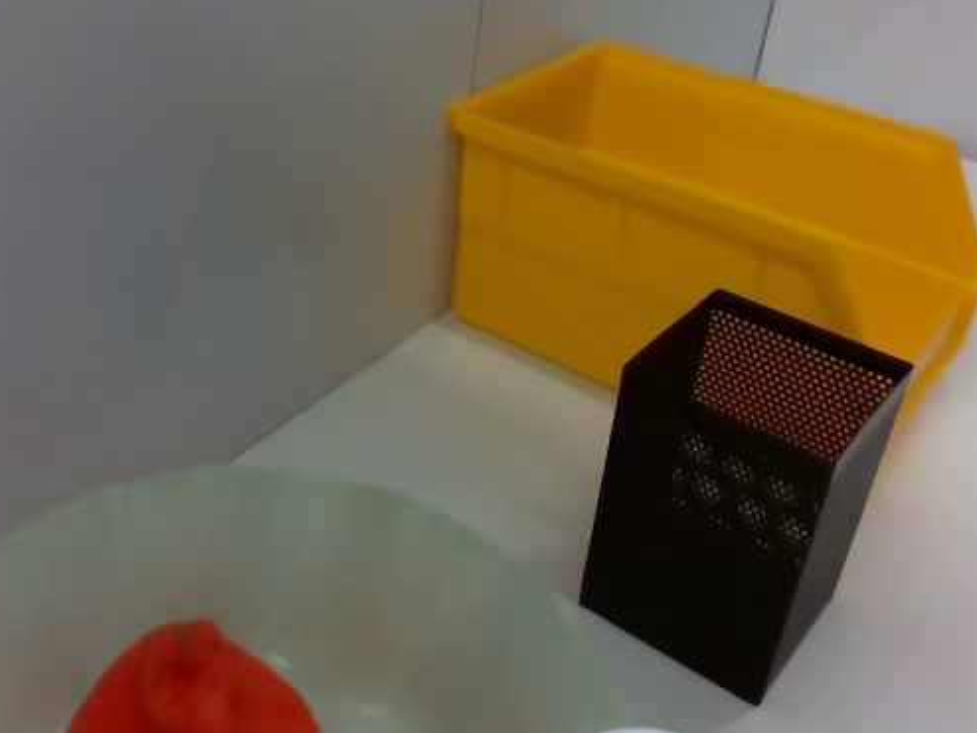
Edge to edge, how wide is the pen holder near x=687, y=542 (centimeters)? No need to be exact. Return JSON.
Answer:
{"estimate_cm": 9}
Looking at this photo, what's the depth of the pen holder near x=687, y=542 (centimeters)? No need to be exact. Return JSON.
Answer:
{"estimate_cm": 41}
